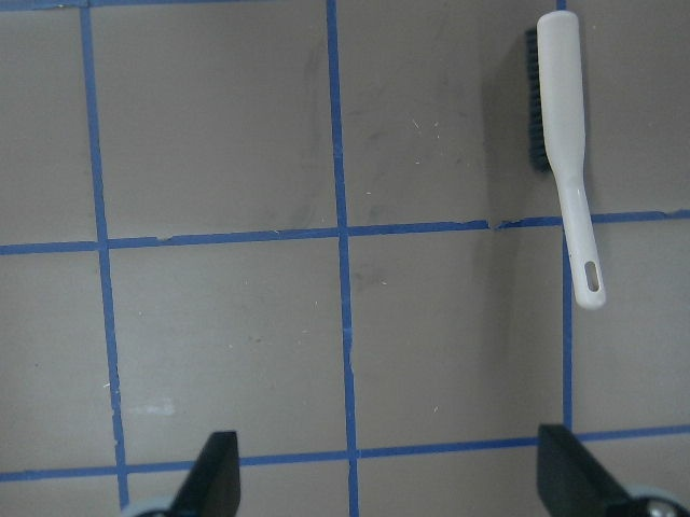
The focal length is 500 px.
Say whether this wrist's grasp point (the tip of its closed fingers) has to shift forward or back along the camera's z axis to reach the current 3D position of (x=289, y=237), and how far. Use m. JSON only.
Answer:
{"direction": "forward", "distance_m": 0.355}

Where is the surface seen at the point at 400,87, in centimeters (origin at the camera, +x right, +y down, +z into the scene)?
(5.5, -17.5, 50.8)

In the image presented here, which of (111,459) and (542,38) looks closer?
(542,38)

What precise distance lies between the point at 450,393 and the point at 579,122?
301mm

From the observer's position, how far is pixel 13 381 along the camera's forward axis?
51.5 centimetres

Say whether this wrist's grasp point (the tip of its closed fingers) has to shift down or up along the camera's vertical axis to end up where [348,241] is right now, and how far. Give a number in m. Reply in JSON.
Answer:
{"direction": "up", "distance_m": 0.077}

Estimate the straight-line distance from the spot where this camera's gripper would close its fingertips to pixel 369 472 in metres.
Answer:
0.42

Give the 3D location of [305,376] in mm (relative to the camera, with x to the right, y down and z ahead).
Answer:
(-43, 123, 529)

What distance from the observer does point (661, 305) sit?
0.54m

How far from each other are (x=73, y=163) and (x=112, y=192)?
4.7cm

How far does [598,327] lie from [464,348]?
5.84 inches

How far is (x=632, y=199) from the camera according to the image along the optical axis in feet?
1.74

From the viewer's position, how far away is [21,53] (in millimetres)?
488

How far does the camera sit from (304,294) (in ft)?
1.71

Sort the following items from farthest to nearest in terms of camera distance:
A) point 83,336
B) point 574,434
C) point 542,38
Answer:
point 574,434
point 83,336
point 542,38

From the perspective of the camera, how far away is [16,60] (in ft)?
1.60

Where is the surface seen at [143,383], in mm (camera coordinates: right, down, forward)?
(-211, 129, 522)

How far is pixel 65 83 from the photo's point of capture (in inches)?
19.36

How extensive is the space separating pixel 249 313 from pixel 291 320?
4.4 cm

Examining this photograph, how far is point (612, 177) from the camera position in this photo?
0.53 m

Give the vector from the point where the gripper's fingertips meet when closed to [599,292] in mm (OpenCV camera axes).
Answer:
(213, -29, 284)

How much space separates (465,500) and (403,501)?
0.07 meters

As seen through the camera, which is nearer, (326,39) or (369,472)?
(326,39)

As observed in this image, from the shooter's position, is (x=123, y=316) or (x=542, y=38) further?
(x=123, y=316)

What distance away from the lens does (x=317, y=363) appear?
0.53 meters

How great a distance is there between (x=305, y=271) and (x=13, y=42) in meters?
0.36

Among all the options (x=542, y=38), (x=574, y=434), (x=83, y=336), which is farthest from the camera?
(x=574, y=434)
